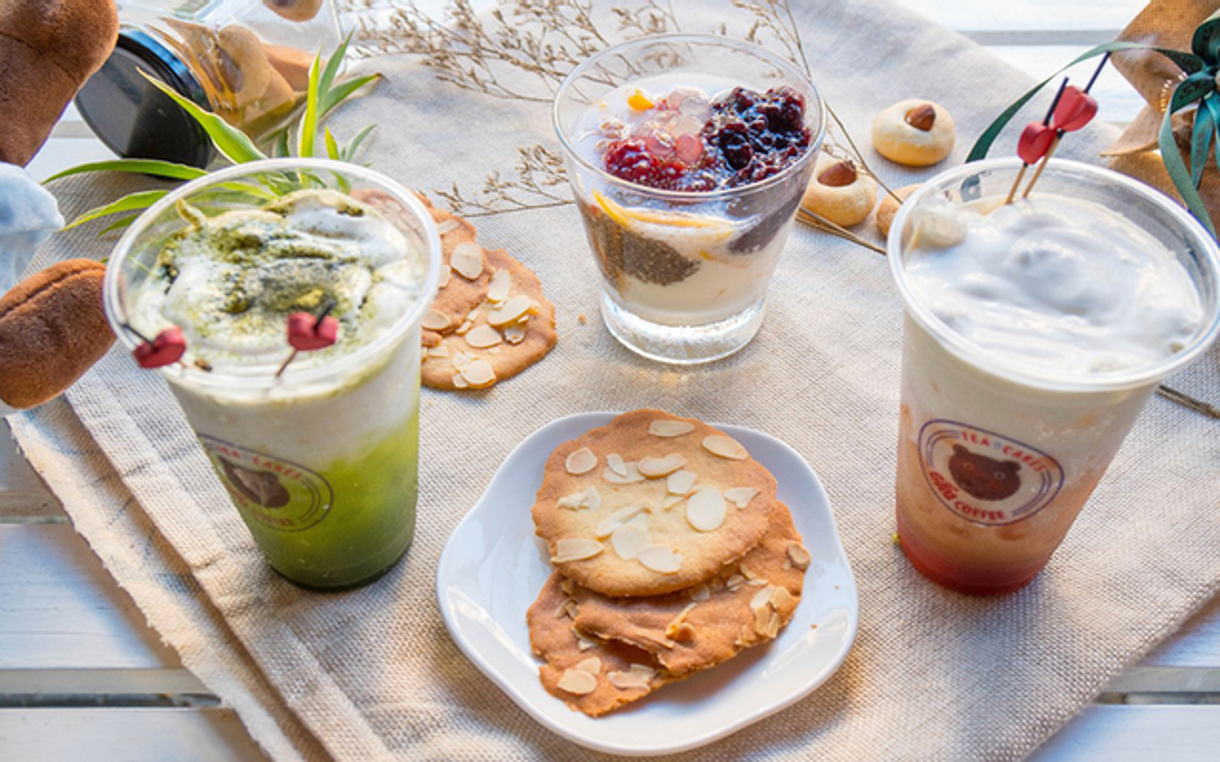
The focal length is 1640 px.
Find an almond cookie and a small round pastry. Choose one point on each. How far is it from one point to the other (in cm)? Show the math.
Almond cookie: pixel (650, 503), depth ≈ 52.7 cm
Small round pastry: pixel (914, 132), depth ≈ 67.1 cm
Offset in the image plane ≈ 18.0 cm
Depth offset = 67.1 − 52.7 = 14.4 cm
Total distance = √(offset in the image plane² + depth offset²) = √(18.0² + 14.4²) = 23.1 cm
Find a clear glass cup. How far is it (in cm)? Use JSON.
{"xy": [319, 402], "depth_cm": 46.1}
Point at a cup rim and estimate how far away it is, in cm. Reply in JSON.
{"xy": [302, 374], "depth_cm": 44.7}
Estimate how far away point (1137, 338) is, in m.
0.46
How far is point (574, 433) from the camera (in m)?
0.56
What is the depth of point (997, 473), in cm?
48.2
